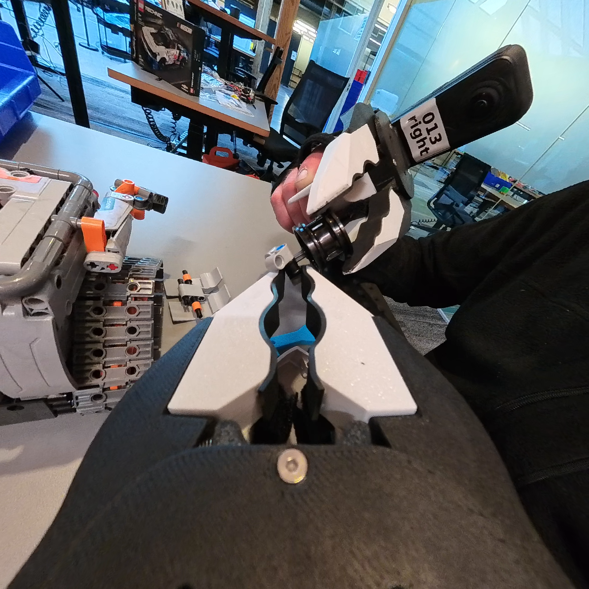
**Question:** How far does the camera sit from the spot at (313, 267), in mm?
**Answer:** About 128 millimeters from the camera.

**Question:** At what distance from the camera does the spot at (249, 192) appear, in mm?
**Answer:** Close to 479 millimeters.

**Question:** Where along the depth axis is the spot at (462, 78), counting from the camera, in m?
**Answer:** About 0.168 meters.

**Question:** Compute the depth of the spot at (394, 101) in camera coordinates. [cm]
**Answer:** 292.4 centimeters, roughly.

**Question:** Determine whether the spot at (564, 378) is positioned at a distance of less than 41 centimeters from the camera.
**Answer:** Yes.

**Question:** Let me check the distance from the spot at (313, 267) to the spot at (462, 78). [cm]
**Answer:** 17.4 centimeters or so.

